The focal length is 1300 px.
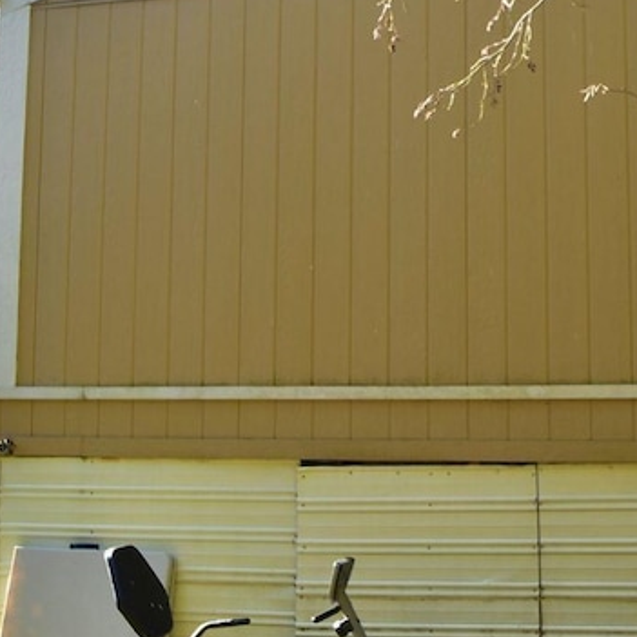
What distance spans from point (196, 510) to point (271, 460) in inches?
18.7

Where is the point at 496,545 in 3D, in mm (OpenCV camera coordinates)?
(841, 1070, 6137)

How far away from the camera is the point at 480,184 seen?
6261 millimetres

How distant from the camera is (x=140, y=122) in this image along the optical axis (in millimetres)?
6836

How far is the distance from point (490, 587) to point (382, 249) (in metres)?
1.70

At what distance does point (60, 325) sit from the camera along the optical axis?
688cm

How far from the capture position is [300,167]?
655cm

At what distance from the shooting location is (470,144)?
247 inches

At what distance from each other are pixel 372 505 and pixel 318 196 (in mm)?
1550

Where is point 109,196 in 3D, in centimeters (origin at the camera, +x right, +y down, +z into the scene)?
(-109, -64, 686)

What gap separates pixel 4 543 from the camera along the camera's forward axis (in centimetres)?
690

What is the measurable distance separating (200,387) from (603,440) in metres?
2.02

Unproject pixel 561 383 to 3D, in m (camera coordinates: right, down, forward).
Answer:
(1.15, 0.31, 6.07)

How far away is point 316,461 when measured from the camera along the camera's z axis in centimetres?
646

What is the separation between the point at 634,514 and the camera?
598 centimetres

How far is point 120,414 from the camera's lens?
22.1 feet

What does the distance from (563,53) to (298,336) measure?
190 cm

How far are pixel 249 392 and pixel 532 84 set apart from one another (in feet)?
6.76
